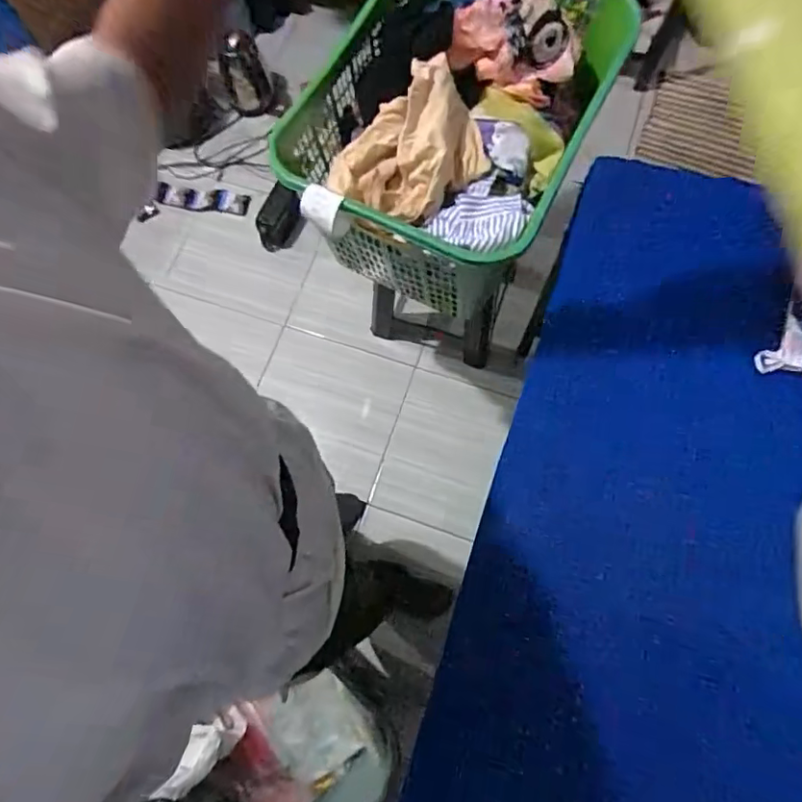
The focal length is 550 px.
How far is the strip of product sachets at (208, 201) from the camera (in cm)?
170.6
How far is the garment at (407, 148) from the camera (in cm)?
83.5
